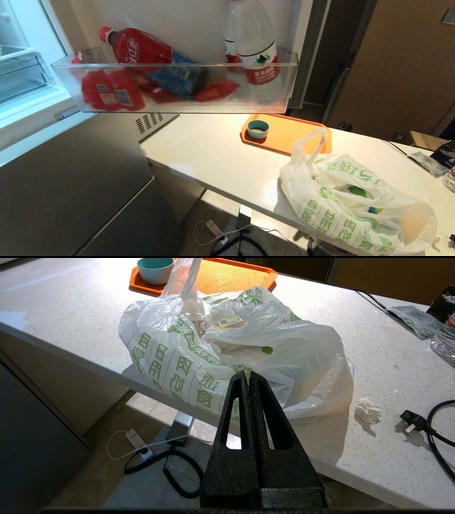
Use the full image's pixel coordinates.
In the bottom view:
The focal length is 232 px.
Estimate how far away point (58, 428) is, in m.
0.941
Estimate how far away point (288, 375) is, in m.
0.351
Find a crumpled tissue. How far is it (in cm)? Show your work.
Position in the image: (368, 409)
Opposite edges: (362, 420), (373, 402)
Span in the image = √((373 − 362)² + (420 − 402)²) = 21 px
True span ≈ 3.4 cm
Depth = focal length × true span / span in the image = 232 × 3.4 / 21 = 37.6 cm
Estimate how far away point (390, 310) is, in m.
0.597
